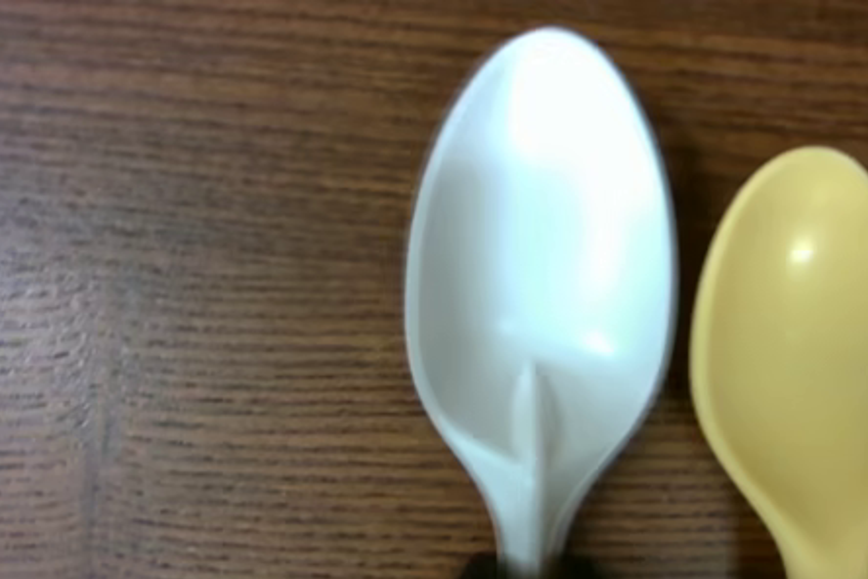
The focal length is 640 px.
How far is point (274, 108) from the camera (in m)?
0.098
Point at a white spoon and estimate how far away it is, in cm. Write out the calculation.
Position in the image: (542, 227)
Endpoints: (411, 361), (667, 361)
Size in the image = 667 - 411 = 256 px
Actual size ~ 3.6 cm
Depth = focal length * actual size / size in the image = 640 * 3.6 / 256 = 9.0 cm
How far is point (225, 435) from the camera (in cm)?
9.7
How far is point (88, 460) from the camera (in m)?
0.097
